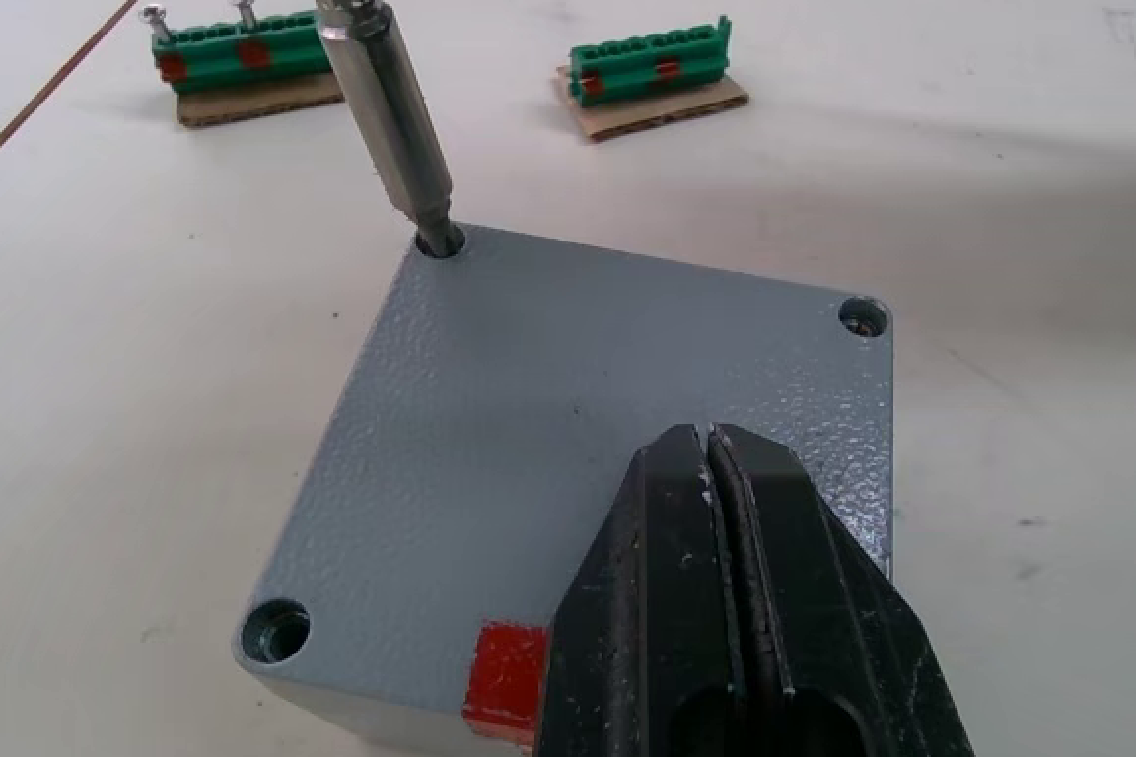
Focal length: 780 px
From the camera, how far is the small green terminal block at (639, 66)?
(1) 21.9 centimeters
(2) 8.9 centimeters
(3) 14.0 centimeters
(1) 21.9 centimeters
